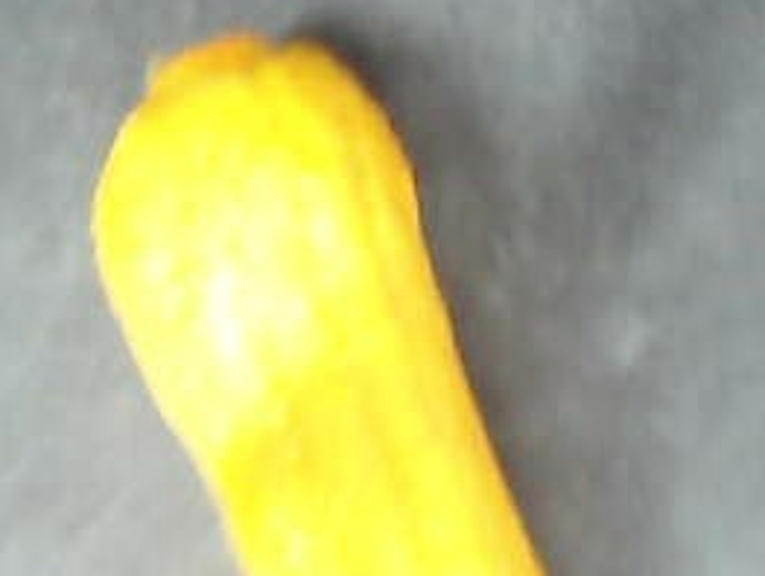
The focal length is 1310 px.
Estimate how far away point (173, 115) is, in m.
0.170
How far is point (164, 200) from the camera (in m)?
0.169
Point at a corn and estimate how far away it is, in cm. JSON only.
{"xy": [348, 518], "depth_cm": 17.3}
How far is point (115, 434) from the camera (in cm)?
21.1
